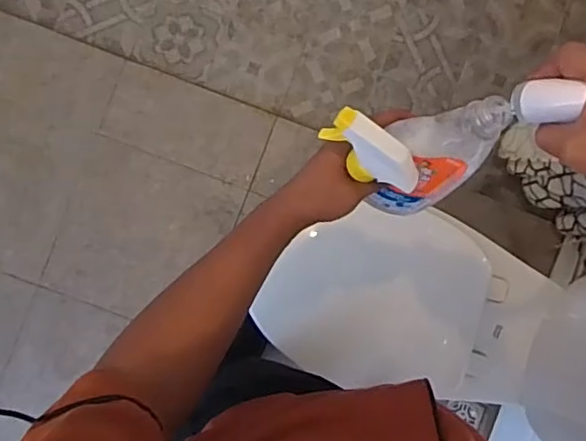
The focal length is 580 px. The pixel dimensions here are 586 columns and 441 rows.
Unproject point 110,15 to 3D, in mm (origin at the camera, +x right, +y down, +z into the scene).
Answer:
(-452, -508, 1432)

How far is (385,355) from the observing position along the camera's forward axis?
40.09 inches

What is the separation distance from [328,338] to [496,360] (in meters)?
0.314

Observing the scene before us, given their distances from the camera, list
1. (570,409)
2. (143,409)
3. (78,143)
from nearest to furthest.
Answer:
(143,409) → (570,409) → (78,143)

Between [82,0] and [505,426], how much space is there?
1.452 meters

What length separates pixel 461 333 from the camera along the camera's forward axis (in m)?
0.992

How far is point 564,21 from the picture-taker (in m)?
1.483

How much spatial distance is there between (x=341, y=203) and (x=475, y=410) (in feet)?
3.644

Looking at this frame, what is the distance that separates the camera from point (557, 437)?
3.319 ft

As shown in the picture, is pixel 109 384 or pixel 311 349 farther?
pixel 311 349

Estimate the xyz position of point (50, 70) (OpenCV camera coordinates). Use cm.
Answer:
(-58.9, -36.4, 140.3)

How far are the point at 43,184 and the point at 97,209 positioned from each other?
139 mm

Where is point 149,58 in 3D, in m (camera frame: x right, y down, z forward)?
(-0.353, -0.400, 1.426)

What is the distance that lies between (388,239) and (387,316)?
0.136 meters

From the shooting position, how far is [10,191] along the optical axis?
1.381 meters

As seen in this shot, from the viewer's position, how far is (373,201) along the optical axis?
576 mm

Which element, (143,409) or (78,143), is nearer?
(143,409)

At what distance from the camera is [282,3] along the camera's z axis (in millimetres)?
1443

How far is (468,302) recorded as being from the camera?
99.1cm

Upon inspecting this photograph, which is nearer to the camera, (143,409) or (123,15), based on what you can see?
(143,409)

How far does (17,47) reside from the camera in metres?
1.396

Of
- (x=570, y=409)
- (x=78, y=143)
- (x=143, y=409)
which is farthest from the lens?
(x=78, y=143)

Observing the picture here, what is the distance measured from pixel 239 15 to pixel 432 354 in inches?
37.05
